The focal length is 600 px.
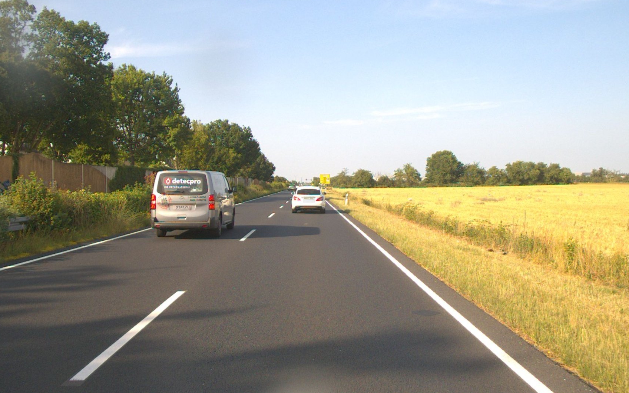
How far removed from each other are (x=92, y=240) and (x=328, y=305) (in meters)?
11.0

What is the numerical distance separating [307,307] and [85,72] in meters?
49.1

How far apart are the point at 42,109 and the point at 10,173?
8996mm

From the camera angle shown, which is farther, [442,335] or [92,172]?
[92,172]

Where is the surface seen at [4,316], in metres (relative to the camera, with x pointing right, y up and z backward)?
(-3.61, -1.34, -7.04)

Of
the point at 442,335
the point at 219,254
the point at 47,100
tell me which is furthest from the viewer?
the point at 47,100

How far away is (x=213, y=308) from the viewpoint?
7509 millimetres

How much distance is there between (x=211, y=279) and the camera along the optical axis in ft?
32.7

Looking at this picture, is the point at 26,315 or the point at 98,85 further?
the point at 98,85

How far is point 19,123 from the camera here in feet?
153

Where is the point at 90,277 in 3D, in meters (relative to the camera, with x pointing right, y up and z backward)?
(-3.74, -1.29, -10.08)

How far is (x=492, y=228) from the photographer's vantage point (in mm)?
22266

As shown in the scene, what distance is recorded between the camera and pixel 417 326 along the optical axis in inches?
262

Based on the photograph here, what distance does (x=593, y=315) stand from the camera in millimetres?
7250

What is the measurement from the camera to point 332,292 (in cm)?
877

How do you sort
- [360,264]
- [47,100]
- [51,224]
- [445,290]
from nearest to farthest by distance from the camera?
[445,290], [360,264], [51,224], [47,100]

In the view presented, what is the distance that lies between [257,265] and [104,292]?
142 inches

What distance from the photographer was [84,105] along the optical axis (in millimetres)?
58996

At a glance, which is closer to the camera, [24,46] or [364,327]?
[364,327]

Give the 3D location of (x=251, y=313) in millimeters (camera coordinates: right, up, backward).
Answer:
(-767, -1357, -7320)

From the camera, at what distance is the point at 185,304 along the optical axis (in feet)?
25.8

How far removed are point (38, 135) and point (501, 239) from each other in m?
45.3

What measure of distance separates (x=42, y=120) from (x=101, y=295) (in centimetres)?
4568
